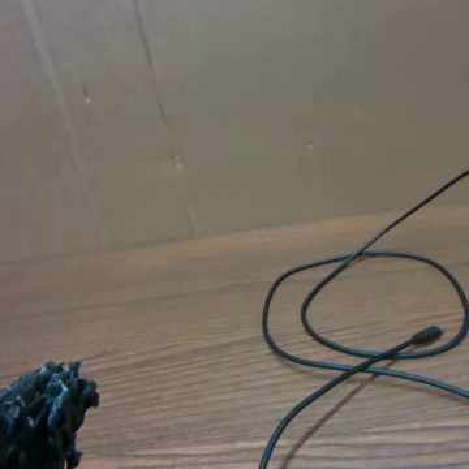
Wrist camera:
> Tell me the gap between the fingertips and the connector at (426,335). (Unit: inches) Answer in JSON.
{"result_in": 11.8}
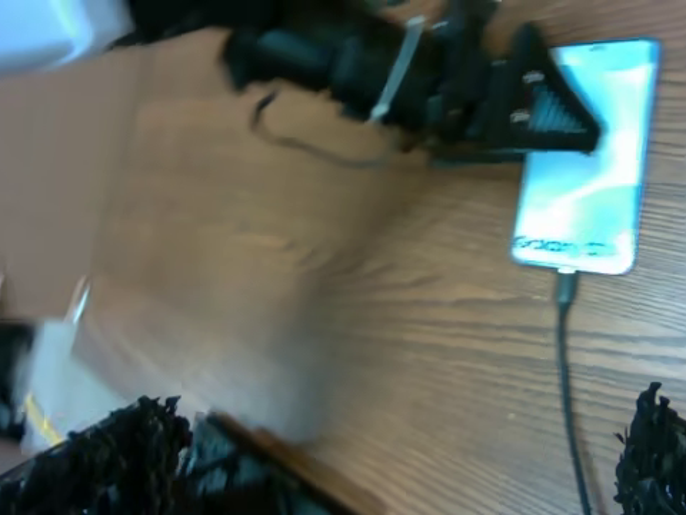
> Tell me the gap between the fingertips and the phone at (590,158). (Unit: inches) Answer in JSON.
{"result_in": 10.6}
